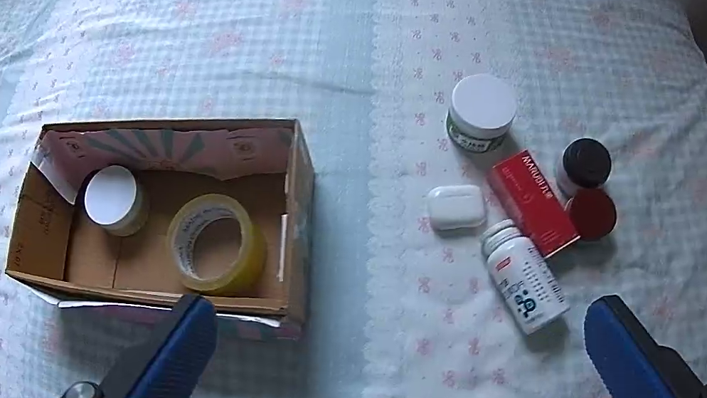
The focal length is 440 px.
Operator: For the black-lidded jar to come early in a sideways sweep across the picture, which side should the sweep start on, right or left?
Robot: right
Operator: After rotating the image 180 degrees, would the black-lidded jar be shown higher than the white pill bottle at (525, 281)?
Robot: no
Operator: If a scanner read this picture from top to bottom, which of the black-lidded jar or the white pill bottle at (525, 281) would get scanned first?
Robot: the black-lidded jar
Operator: Where would the black-lidded jar land, bottom or top, once the image is given a quarter-turn clockwise?
Robot: bottom
Operator: The red carton at (517, 179) should sit in the middle of the final image. Trimming is not allowed, only adding canvas: which side, left or right?
Robot: right
